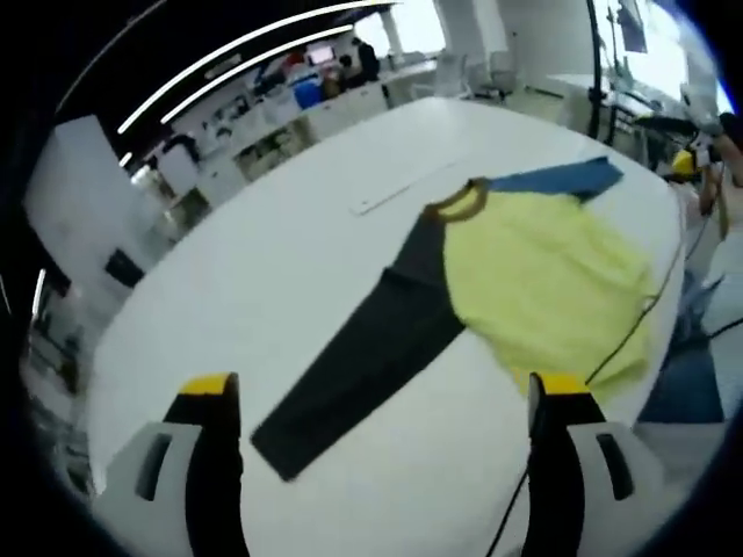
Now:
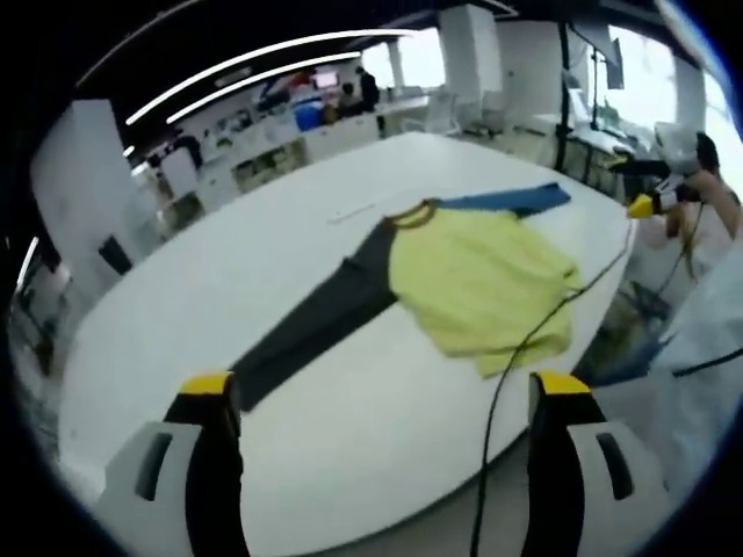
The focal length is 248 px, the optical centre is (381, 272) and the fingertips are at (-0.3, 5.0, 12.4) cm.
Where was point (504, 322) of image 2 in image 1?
[584, 343]
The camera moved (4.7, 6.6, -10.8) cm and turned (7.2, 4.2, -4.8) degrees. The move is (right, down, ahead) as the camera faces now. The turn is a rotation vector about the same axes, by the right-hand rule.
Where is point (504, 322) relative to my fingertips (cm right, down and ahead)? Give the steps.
In image 1: (584, 343)
Lens distortion: too large to triangulate
Depth ≈ 31.6 cm
Right of the camera ≈ 17.5 cm
Down from the camera ≈ 7.1 cm
Offset = (right, down, depth) − fingertips = (17.5, 7.1, 31.6) − (-0.3, 5.0, 12.4) = (17.8, 2.1, 19.2) cm
Between the fingers? no
